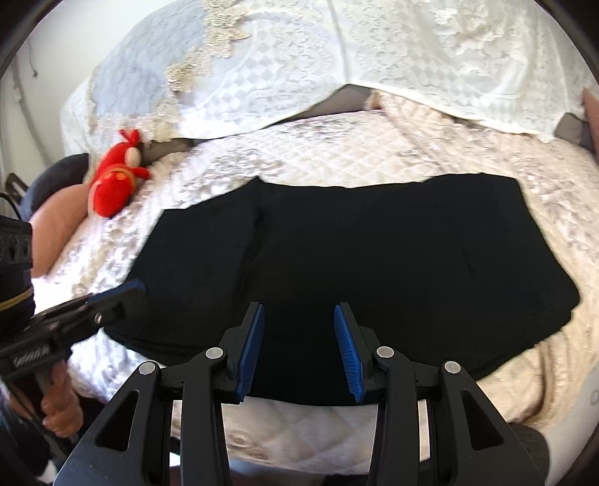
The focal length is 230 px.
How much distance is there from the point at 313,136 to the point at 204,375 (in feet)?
1.313

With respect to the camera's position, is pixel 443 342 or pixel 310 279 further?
pixel 310 279

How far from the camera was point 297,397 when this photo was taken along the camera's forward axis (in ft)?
0.389

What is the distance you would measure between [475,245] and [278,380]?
0.552 ft

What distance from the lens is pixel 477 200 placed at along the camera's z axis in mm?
157

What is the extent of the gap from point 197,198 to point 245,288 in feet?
0.713

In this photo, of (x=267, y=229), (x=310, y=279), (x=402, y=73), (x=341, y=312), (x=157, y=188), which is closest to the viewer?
(x=341, y=312)

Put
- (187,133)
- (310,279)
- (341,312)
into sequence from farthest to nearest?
(187,133) → (310,279) → (341,312)

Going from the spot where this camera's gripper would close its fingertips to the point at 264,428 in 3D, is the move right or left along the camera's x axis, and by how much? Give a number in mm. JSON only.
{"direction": "left", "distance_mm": 23}

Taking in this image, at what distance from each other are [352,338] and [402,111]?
18.16 inches

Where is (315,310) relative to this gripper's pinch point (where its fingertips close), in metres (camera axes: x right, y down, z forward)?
(0.010, 0.004, 0.016)

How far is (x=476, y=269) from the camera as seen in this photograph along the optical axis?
0.404 ft

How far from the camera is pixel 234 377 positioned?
0.066 metres

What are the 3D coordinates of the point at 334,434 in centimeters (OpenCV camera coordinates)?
(2.3, 11.4, 10.5)

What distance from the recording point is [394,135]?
1.047 feet

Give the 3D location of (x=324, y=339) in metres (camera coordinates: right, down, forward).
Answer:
(0.017, 0.056, 0.132)

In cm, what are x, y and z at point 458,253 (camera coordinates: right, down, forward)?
(11.6, 0.3, 13.6)

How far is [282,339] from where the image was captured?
0.138 metres

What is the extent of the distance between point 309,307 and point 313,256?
42 mm

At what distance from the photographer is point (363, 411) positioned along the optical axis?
109 millimetres

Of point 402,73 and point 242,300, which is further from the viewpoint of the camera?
point 402,73

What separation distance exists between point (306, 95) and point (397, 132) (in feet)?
0.736

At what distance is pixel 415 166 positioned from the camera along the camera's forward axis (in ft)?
0.814

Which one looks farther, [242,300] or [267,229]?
[267,229]

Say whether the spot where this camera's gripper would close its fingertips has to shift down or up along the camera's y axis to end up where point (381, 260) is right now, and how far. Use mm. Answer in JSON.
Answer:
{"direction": "up", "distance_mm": 29}

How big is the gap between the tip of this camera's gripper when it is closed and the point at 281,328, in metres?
0.023

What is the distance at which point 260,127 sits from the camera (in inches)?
18.78
